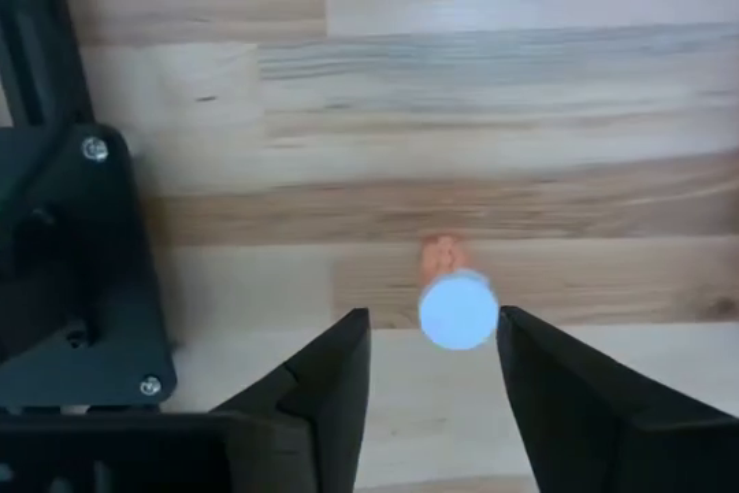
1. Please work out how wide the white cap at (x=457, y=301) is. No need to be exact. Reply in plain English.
The span of the white cap at (x=457, y=301) from edge to edge is 3 centimeters.
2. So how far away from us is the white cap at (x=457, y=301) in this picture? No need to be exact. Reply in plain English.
Measured from the camera, the white cap at (x=457, y=301) is 15 centimeters away.
